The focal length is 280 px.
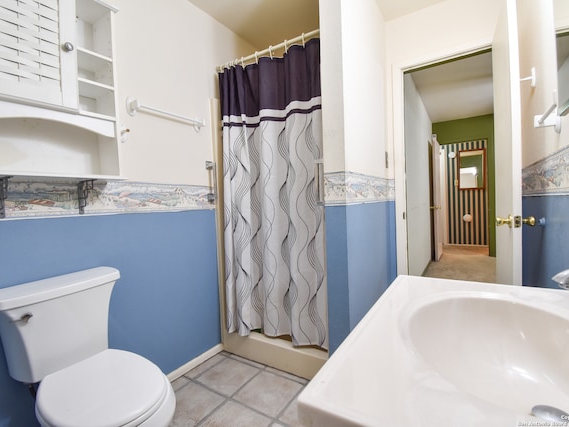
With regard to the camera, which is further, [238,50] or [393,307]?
[238,50]

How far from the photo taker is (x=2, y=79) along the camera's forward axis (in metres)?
0.95

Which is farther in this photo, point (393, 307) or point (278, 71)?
point (278, 71)

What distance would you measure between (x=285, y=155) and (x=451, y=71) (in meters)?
2.23

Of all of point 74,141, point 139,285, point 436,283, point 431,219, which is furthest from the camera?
point 431,219

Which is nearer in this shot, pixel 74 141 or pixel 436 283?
pixel 436 283

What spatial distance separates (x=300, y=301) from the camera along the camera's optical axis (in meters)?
1.69

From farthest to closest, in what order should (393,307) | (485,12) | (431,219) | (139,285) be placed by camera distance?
(431,219) → (485,12) → (139,285) → (393,307)

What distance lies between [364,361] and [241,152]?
1.59m

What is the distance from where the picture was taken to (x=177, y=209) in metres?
1.68

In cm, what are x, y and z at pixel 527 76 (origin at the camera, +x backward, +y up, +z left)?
(-147, 72, -129)

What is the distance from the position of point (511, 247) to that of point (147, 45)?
84.2 inches

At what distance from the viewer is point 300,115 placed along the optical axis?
166 centimetres

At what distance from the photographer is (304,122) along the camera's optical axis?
1.66m

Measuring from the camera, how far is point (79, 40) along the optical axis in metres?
1.29

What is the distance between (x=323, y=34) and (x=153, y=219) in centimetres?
133

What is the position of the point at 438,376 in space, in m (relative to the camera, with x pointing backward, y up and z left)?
(-0.42, -0.25, -0.23)

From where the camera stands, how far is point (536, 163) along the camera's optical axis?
1318 millimetres

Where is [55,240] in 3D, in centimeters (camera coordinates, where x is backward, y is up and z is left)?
(-118, -12, 98)

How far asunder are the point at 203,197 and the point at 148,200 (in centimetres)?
38

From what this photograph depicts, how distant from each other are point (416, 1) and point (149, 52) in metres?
1.73

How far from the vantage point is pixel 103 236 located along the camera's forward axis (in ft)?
4.40

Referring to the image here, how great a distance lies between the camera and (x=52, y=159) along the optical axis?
1191 millimetres
